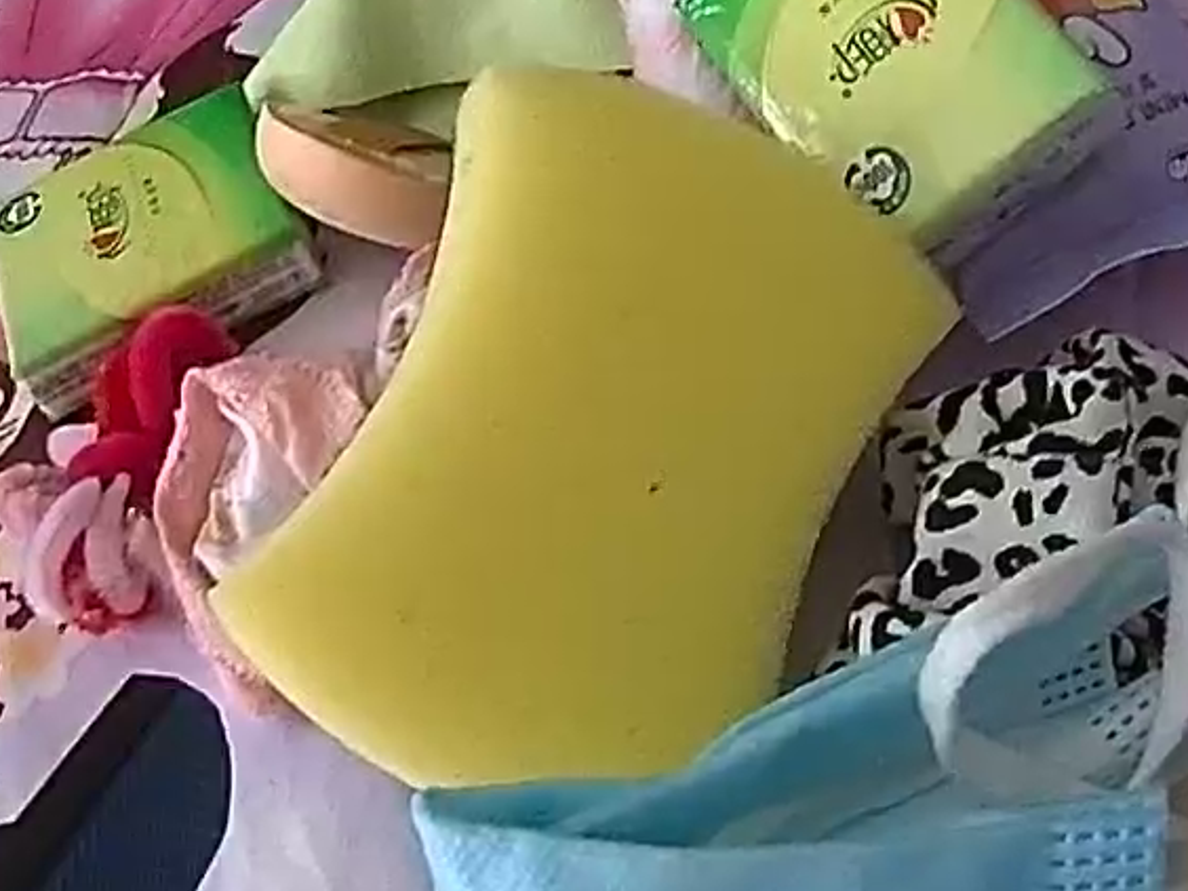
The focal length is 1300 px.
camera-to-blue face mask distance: 11.4 cm
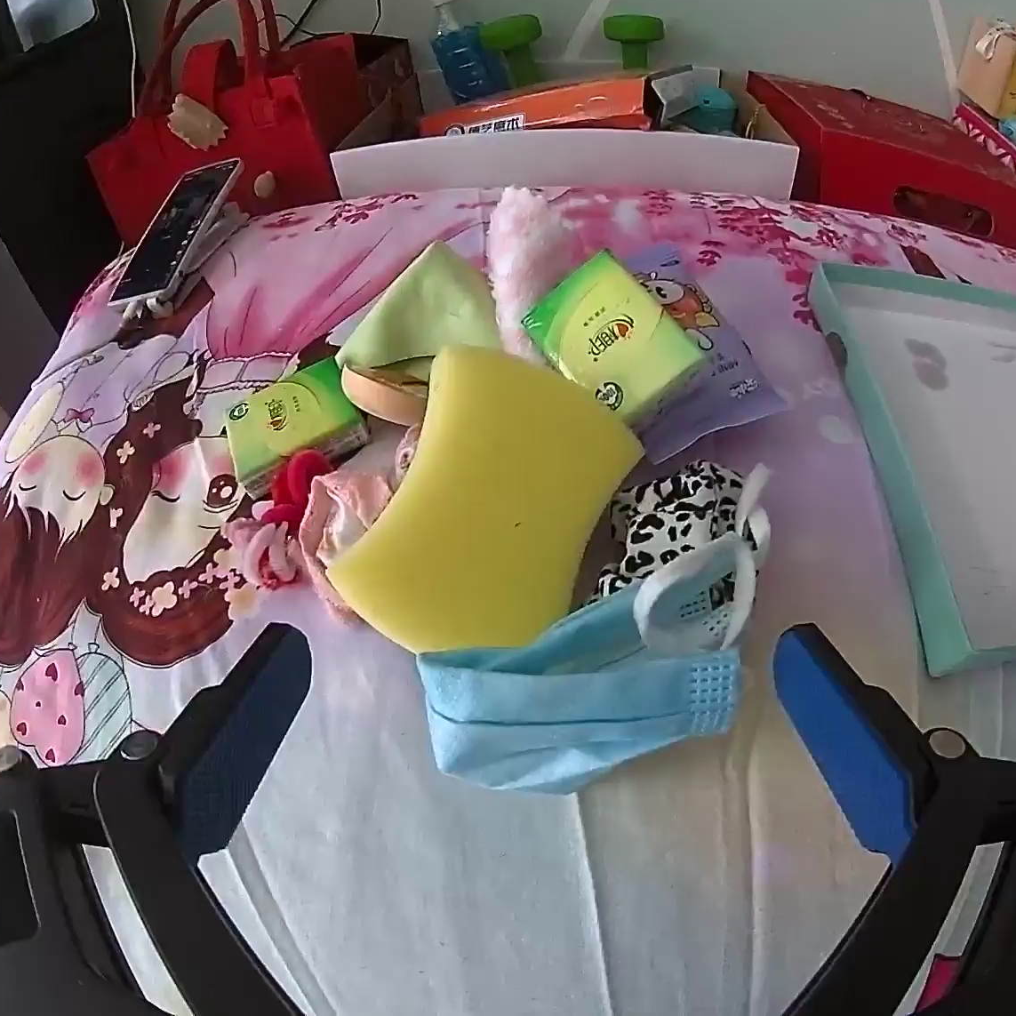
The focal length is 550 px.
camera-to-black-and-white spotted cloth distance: 17.1 cm
